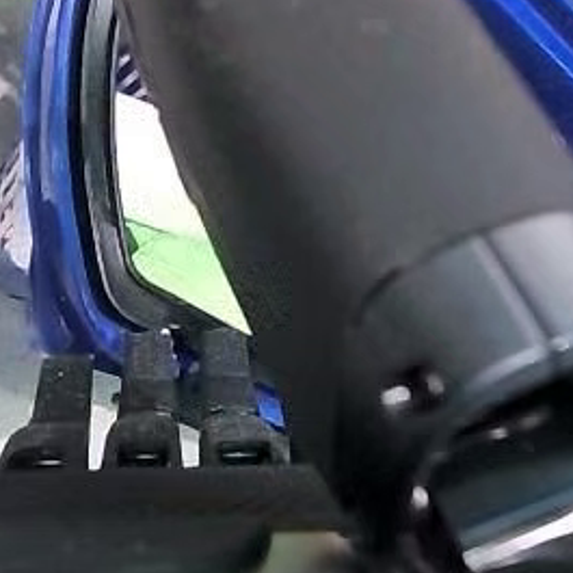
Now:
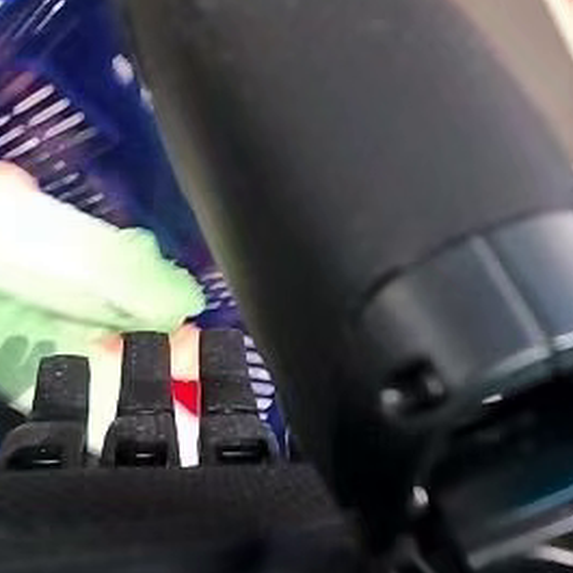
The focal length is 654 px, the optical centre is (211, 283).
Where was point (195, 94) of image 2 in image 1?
on the gripper
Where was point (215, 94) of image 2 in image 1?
on the gripper
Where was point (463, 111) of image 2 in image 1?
on the gripper
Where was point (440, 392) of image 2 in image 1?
on the gripper
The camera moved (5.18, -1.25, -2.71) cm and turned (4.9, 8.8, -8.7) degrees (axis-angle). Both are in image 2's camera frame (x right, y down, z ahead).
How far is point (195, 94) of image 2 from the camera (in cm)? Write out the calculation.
Same point in image 1: it moves with the camera, so can't triangulate
Depth by eye: about 7.3 cm
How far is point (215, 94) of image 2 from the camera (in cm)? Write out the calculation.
Same point in image 1: it moves with the camera, so can't triangulate
Depth by eye: about 7.1 cm
